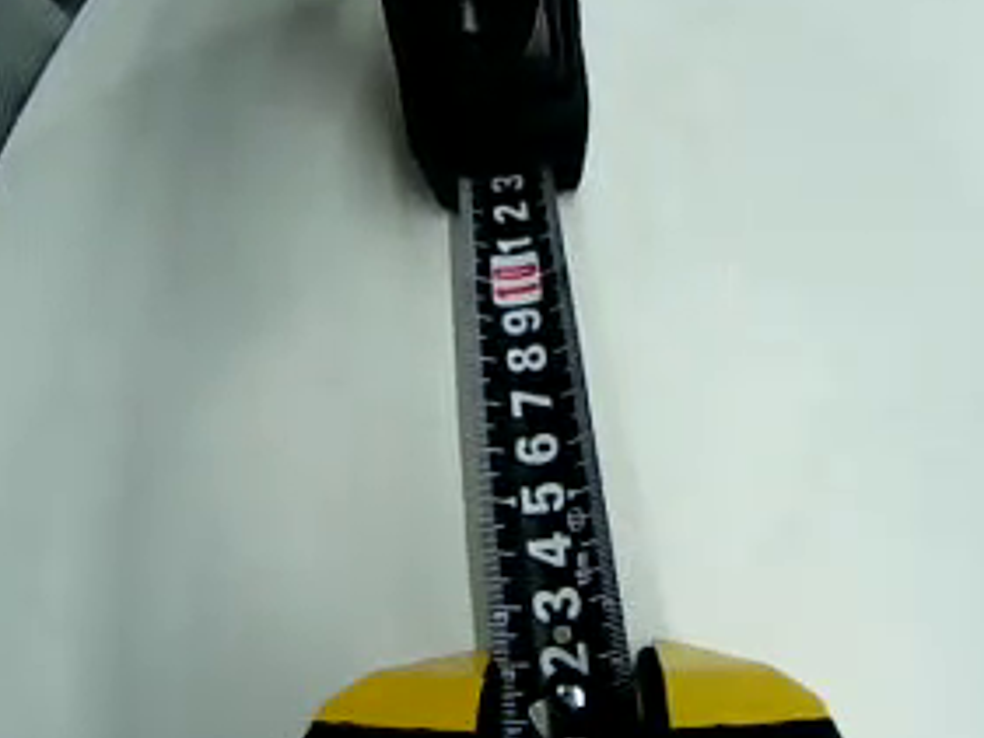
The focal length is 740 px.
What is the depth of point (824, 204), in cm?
18.2
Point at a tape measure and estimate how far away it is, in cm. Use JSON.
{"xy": [527, 410], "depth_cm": 14.4}
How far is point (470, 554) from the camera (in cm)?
13.8
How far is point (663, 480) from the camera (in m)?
0.145
